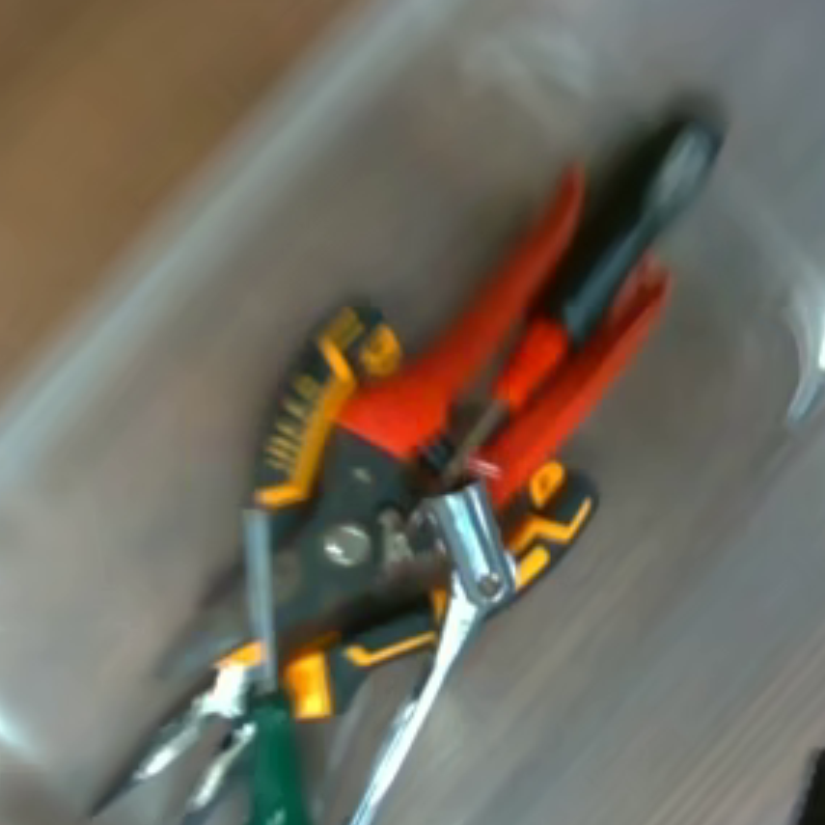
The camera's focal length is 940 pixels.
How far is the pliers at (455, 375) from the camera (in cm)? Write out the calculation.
Actual span ≈ 16.5 cm
Edge pixels: (275, 571), (695, 116)
Span in the image = √((695 − 275)² + (571 − 116)²) = 619 px
Depth = focal length × actual span / span in the image = 940 × 16.5 / 619 = 25.1 cm
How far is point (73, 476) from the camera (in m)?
0.255
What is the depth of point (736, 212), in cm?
27.8
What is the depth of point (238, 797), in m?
0.274
